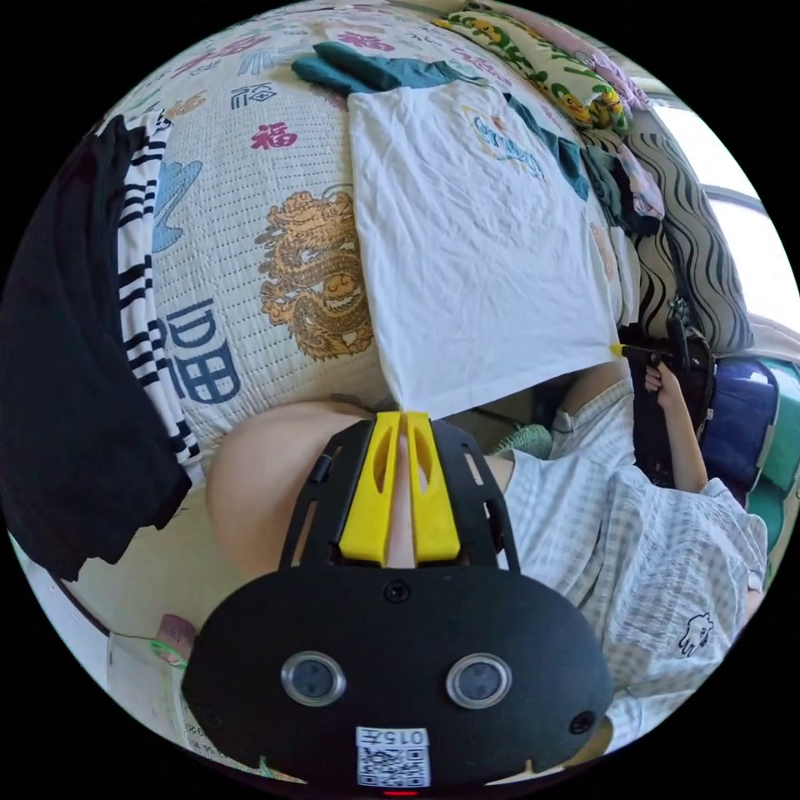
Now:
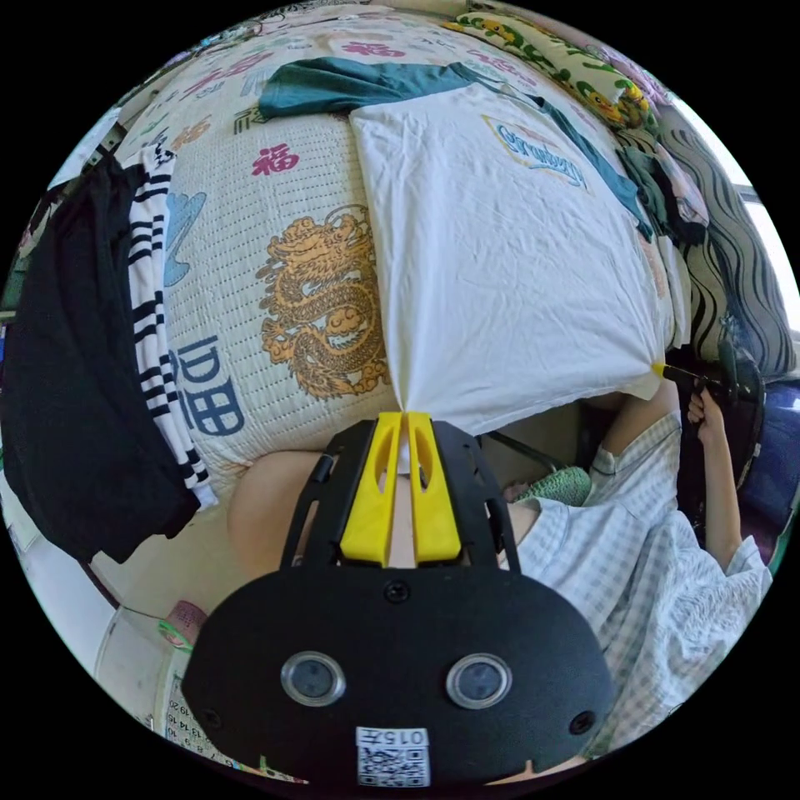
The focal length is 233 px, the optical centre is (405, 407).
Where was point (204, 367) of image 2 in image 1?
[198, 331]
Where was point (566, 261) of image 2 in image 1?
[527, 244]
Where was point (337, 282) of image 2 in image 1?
[333, 251]
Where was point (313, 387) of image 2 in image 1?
[311, 348]
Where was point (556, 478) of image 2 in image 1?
[522, 434]
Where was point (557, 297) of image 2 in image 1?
[519, 275]
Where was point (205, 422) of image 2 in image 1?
[198, 389]
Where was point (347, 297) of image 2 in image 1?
[343, 266]
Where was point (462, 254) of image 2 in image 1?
[442, 234]
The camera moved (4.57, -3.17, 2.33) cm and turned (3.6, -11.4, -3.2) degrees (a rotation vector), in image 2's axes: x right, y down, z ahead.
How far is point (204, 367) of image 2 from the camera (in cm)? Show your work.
Match in image 1: (198, 331)
Lens distortion: too large to triangulate
Estimated depth ~ 18.7 cm
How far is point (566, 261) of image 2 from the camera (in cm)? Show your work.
Match in image 1: (527, 244)
Lens distortion: too large to triangulate
Estimated depth ~ 26.5 cm
